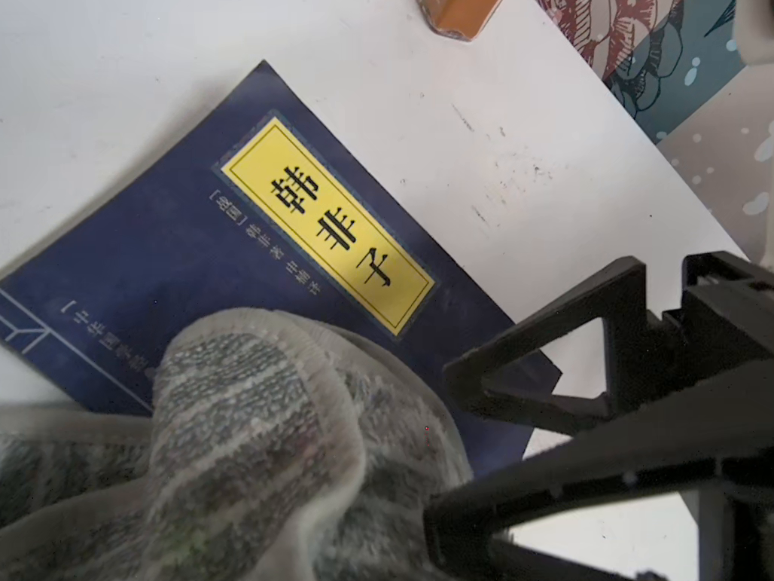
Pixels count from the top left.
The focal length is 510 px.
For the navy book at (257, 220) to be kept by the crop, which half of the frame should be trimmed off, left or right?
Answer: Right
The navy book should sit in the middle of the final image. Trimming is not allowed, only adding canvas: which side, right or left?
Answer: Left
